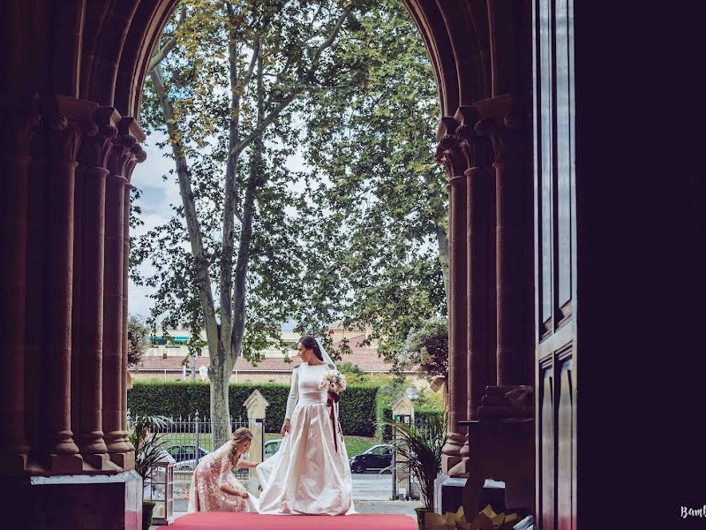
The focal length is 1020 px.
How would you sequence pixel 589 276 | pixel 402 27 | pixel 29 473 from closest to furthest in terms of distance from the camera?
pixel 589 276 < pixel 29 473 < pixel 402 27

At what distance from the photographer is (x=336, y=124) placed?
16583 millimetres

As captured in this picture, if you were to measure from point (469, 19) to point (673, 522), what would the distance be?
230 inches

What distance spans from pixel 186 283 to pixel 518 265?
10133 mm

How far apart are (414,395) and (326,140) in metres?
4.73

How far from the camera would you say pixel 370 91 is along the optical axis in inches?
638

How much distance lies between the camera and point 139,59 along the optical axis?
282 inches

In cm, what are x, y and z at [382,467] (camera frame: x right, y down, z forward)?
(67, 462, 2337)

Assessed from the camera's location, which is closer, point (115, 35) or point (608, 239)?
point (608, 239)

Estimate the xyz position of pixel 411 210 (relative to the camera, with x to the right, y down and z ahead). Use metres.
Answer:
(0.92, -0.85, 16.12)

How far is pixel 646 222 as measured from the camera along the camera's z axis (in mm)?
1668

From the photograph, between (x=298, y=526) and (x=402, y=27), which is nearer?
(x=298, y=526)

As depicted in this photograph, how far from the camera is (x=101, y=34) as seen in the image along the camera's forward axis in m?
6.83

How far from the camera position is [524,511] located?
538cm

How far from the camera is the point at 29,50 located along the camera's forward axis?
6.48 m

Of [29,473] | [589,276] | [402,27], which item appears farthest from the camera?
[402,27]

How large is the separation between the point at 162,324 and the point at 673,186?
1496cm

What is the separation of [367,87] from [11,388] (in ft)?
35.7

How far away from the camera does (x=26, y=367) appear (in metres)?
6.27

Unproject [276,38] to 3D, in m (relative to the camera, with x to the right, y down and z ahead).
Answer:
(-1.16, -3.44, 15.58)

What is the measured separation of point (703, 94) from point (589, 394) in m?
0.54

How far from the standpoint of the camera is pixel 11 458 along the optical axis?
605 centimetres

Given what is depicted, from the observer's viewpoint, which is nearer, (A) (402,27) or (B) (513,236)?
(B) (513,236)
